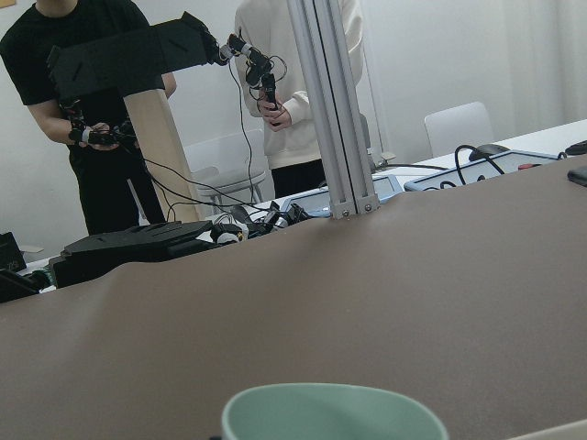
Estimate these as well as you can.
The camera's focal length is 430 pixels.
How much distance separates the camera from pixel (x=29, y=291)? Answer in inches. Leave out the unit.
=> 25.5
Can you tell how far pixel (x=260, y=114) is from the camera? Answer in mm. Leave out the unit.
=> 1406
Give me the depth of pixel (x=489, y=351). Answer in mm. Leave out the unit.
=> 279
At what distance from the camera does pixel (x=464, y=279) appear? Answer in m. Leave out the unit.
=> 0.374
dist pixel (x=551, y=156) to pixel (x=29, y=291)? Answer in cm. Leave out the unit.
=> 102.2
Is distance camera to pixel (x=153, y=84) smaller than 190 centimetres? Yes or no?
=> yes
